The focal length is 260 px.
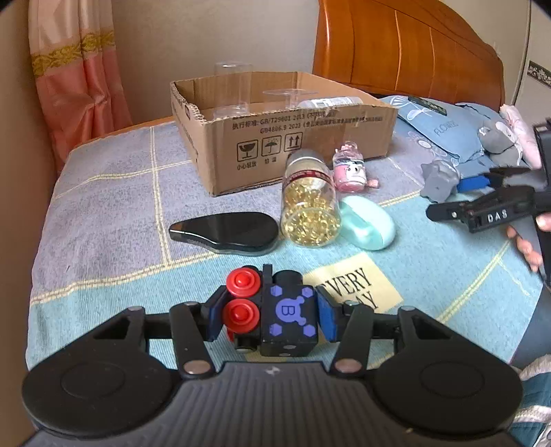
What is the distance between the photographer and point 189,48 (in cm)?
69.9

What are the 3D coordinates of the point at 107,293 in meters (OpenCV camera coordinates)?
(-0.119, 0.045, 0.154)

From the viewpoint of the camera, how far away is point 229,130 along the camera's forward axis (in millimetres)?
198

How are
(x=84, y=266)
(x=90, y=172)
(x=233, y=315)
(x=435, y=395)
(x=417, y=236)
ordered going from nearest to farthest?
1. (x=435, y=395)
2. (x=233, y=315)
3. (x=84, y=266)
4. (x=417, y=236)
5. (x=90, y=172)

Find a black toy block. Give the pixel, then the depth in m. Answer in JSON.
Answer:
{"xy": [288, 316], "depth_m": 0.123}

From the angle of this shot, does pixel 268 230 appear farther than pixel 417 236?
No

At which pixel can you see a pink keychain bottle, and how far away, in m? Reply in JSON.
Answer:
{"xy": [348, 169], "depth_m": 0.242}

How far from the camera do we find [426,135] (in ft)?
2.280

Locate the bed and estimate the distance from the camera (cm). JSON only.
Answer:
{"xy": [103, 213], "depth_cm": 21.0}

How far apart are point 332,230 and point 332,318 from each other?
98 millimetres

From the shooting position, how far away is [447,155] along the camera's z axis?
0.628 m

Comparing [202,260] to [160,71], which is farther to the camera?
[160,71]

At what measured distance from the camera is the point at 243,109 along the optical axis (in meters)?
0.348

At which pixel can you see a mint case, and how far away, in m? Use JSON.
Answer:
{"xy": [367, 224], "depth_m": 0.195}

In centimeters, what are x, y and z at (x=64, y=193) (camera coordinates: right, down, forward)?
(-24.9, -4.5, 23.0)

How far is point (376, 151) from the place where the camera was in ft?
1.008

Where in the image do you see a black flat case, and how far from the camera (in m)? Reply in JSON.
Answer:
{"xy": [227, 232], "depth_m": 0.193}

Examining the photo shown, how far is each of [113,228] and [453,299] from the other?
298 millimetres

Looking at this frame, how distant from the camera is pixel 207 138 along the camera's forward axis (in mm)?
194

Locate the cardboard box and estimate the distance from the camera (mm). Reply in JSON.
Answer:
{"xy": [276, 134], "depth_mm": 223}

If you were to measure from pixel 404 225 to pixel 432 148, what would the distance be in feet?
2.014

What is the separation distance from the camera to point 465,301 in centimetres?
16.5

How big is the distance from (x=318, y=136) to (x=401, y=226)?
0.400ft
